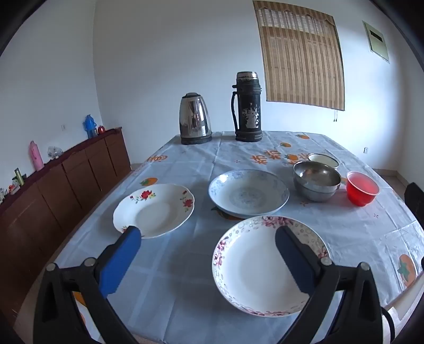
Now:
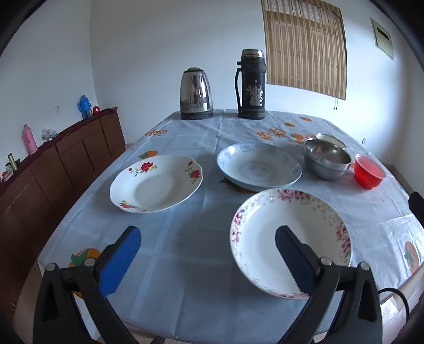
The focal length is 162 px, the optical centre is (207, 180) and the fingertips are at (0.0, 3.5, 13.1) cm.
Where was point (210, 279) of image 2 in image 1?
[195, 295]
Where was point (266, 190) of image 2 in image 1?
[250, 217]
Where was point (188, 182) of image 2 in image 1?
[182, 210]
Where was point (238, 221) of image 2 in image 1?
[222, 247]
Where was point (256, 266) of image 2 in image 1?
[236, 286]
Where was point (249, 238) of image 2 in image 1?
[231, 261]
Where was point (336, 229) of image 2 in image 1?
[318, 252]
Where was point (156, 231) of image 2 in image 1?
[153, 253]
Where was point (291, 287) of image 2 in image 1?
[266, 306]
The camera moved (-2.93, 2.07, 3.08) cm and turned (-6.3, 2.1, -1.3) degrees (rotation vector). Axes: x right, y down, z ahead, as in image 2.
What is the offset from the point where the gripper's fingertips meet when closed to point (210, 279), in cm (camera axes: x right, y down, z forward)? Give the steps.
Same point in image 1: (195, 295)
Lens distortion: too large to triangulate
Depth: about 16.6 cm
Right of the camera: about 0.3 cm
Down from the camera: about 11.6 cm
From the fingertips = (right, down, depth) - fingertips = (0.3, 11.6, 16.6) - (0.0, 3.5, 13.1) = (0.3, 8.1, 3.5) cm
Between the fingers? no
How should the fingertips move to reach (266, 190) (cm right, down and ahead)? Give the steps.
Same point in image 1: (250, 217)
Lens distortion: small
Without the rotation = (250, 217) rotated by (6.3, -2.1, 1.3) degrees = (242, 199)
Shift in x = 242 - 266 = -24 px
Pixels from centre = 242 - 207 = 35 px
Depth = (focal length * move right - pixels from centre * move ahead) / shift = (162 * (-2.93) - 35 * 3.08) / (-24) = (-474.66 - 107.8) / (-24) = -582.46 / (-24) = 24.3 cm
Right of the camera: about 9.3 cm
Down from the camera: about 1.5 cm
From the fingertips = (right, down, depth) - fingertips = (9.3, 1.5, 24.3) - (0.0, 3.5, 13.1) = (9.3, -2.0, 11.2) cm
Between the fingers? no
